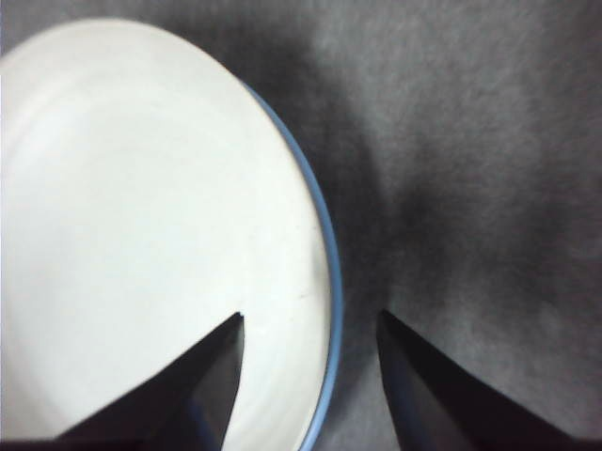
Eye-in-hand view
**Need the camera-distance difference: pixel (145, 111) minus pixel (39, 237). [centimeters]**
Around -3.3 centimeters, I think.

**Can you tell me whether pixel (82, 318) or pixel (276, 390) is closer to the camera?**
Pixel (276, 390) is closest.

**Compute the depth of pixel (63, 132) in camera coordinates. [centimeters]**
About 20.2 centimeters.

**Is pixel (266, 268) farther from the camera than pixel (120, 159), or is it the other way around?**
Farther: pixel (120, 159)

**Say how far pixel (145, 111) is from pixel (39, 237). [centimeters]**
About 9.2 centimeters, straight-line.

